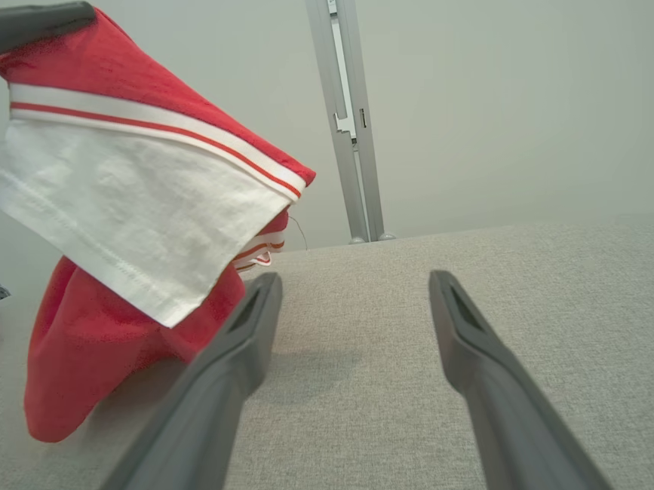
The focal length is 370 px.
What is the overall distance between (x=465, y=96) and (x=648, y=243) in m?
0.407

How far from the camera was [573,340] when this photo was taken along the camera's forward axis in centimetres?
27.2

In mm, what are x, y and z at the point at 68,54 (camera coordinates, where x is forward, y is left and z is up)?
(199, 138, 102)

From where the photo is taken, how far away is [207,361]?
80 millimetres

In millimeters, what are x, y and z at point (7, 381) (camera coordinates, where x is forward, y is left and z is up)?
(366, 317, -136)

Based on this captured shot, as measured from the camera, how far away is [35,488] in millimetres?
254

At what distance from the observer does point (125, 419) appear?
291 mm

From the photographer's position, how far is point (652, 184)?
2.263ft

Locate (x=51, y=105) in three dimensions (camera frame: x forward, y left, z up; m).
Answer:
(0.199, 0.146, 0.074)

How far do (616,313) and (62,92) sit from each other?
41.1 cm

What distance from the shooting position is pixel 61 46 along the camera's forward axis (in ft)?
0.658

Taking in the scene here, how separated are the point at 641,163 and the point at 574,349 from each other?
63.1 centimetres

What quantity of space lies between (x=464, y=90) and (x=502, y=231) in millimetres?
333

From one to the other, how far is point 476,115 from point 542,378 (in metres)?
0.559

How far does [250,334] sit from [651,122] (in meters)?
0.862

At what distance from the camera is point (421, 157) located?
72.6 cm

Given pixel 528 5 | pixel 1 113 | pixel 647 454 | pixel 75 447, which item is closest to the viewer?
pixel 647 454

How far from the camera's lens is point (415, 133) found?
0.709 m

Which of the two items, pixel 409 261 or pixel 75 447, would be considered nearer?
pixel 75 447

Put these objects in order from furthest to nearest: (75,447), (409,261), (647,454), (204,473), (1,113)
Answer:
(1,113), (409,261), (75,447), (647,454), (204,473)

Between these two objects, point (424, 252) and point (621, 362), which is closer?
point (621, 362)

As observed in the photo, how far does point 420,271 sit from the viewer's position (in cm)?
39.9

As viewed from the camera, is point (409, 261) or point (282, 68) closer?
point (409, 261)
